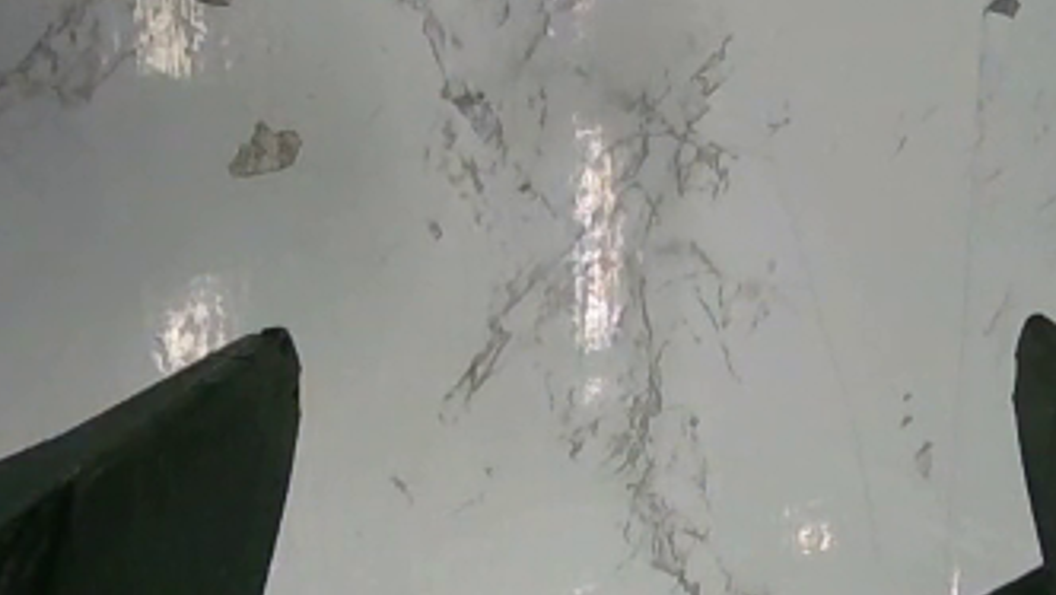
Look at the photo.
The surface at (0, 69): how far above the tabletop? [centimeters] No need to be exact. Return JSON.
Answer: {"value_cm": 0}
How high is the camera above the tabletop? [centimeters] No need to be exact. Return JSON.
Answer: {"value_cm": 18}
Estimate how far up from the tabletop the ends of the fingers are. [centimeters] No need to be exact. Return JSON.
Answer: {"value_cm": 7}
